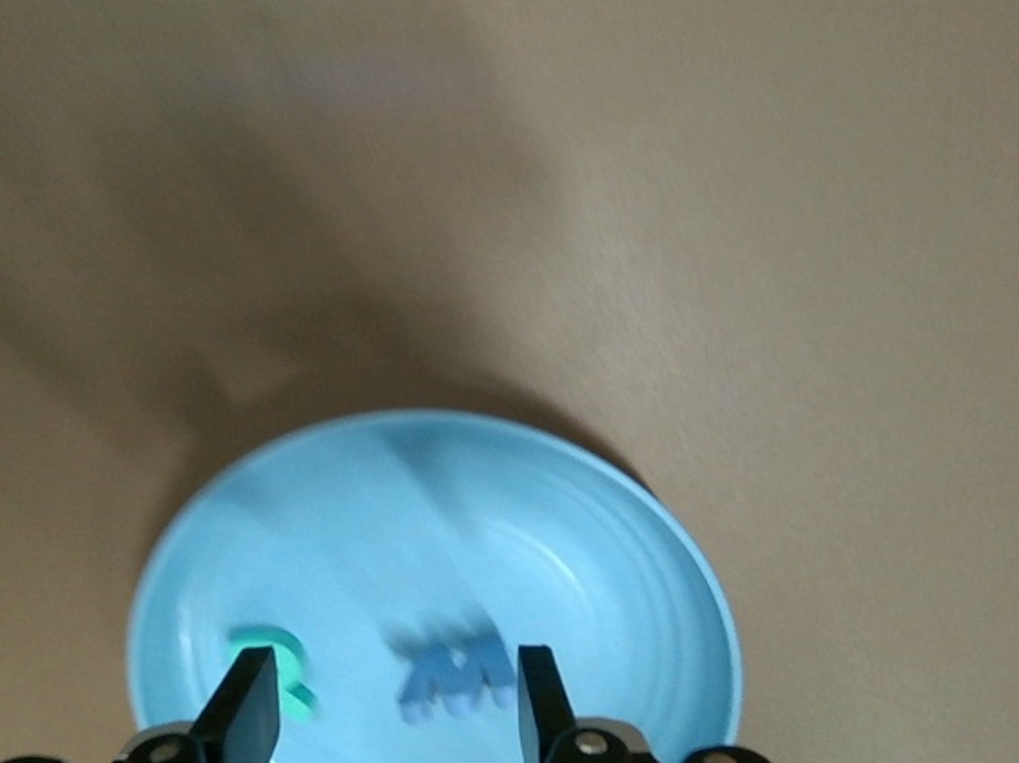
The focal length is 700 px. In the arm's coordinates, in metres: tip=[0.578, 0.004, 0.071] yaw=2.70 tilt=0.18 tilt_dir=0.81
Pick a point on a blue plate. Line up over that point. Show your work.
Blue plate: pixel (584, 508)
Where the gripper would land: (418, 548)
Gap right in the image ≈ 0.051 m
Gap up in the image ≈ 0.015 m
Image right, in the arm's axes = (cos(yaw), sin(yaw)) = (cos(2.70), sin(2.70)) = (-0.904, 0.427)
Image up, in the arm's axes = (-sin(yaw), cos(yaw)) = (-0.427, -0.904)
Move = gap right · image right + gap up · image up = 0.051 · (-0.904, 0.427) + 0.015 · (-0.427, -0.904) = (-0.053, 0.008) m
New position = tip + move = (0.578, 0.004) + (-0.053, 0.008) = (0.525, 0.012) m
Length of the move = √((-0.053)² + 0.008²) = 0.054 m
Lined up before moving (within 0.02 m)? 0.054 ≥ 0.02, so no
